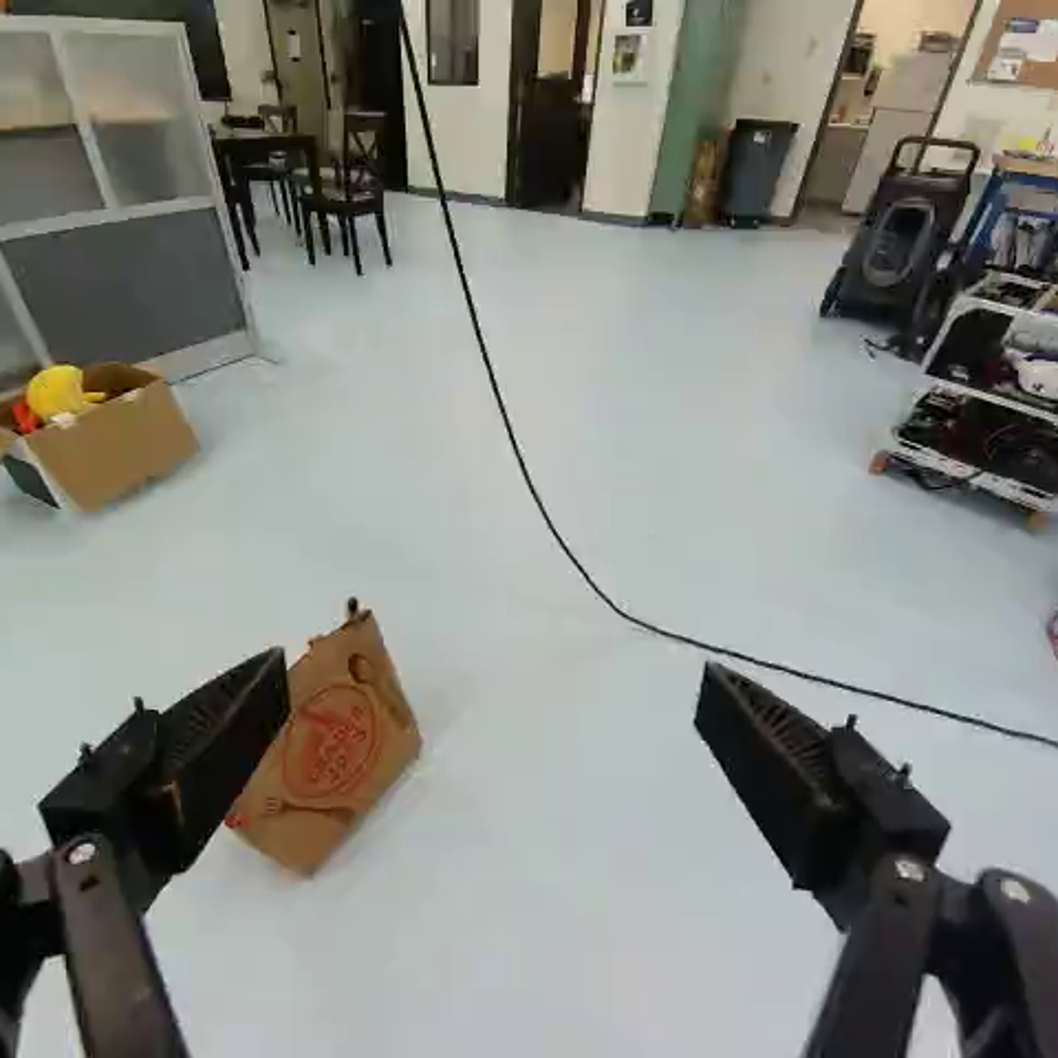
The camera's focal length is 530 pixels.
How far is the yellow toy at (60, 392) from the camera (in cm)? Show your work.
Real size: about 16.8 cm
Endpoints: (31, 410), (82, 380)
Size in the image = sqrt((82 - 31)^2 + (410 - 380)^2) = 59 px
Distance = focal length * real size / size in the image = 530 * 16.8 / 59 = 150.9 cm
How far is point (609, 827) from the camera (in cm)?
101.6
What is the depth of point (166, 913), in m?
0.896
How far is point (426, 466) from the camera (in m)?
2.021
